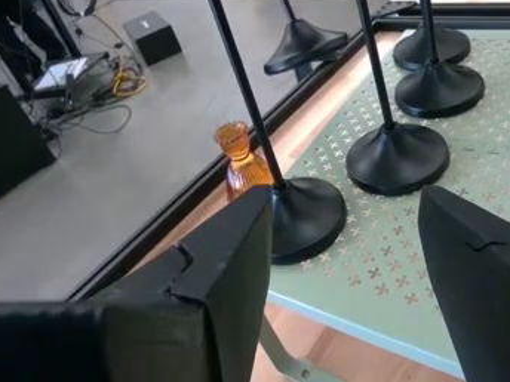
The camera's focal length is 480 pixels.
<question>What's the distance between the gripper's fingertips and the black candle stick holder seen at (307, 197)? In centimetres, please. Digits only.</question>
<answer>18.4</answer>
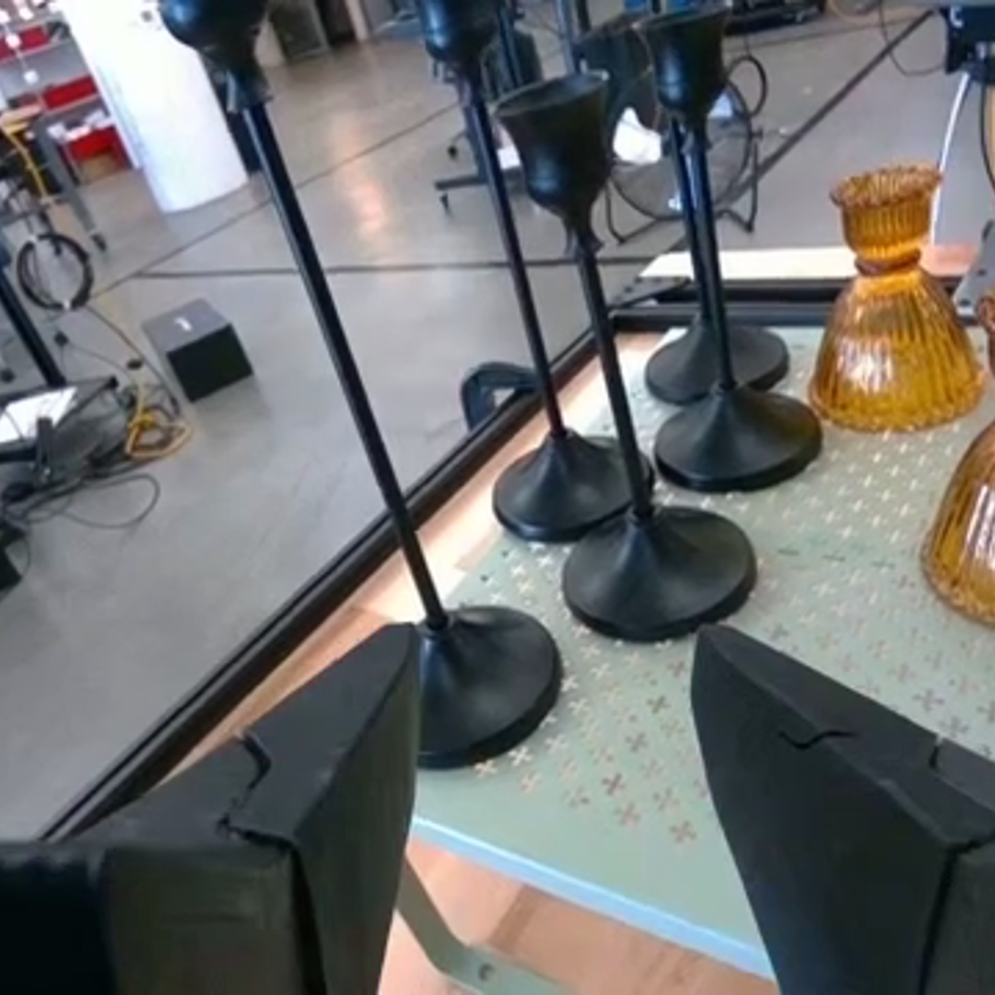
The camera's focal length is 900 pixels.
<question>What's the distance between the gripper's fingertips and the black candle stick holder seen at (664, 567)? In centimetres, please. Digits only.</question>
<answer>20.1</answer>
